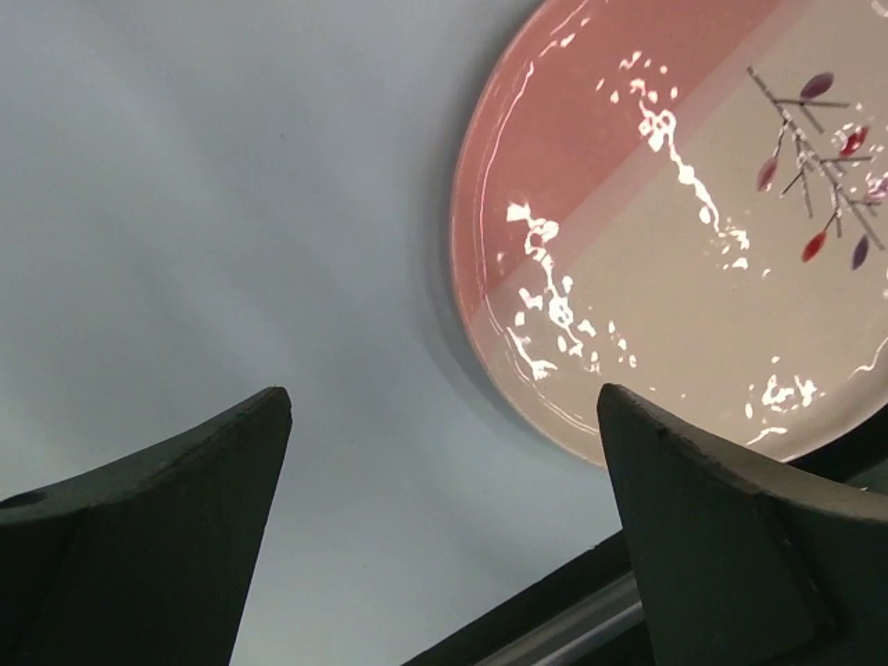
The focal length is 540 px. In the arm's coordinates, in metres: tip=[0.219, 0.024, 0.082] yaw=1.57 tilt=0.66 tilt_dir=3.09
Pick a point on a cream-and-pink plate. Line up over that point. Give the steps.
Cream-and-pink plate: pixel (670, 218)
Spot straight below the gripper: (437, 344)
Gap right in the image ~ 0.089 m
Gap up in the image ~ 0.048 m
Image right, in the arm's axes = (cos(yaw), sin(yaw)) = (cos(1.57), sin(1.57)) = (0.001, 1.000)
Image up, in the arm's axes = (-sin(yaw), cos(yaw)) = (-1.000, 0.001)
Move = gap right * image right + gap up * image up = 0.089 * (0.001, 1.000) + 0.048 * (-1.000, 0.001) = (-0.048, 0.089) m
Goal = tip + move = (0.219, 0.024) + (-0.048, 0.089) = (0.171, 0.113) m
Distance to move = sqrt((-0.048)**2 + 0.089**2) = 0.101 m
Already lined up (within 0.02 m)? 0.101 >= 0.02, so no
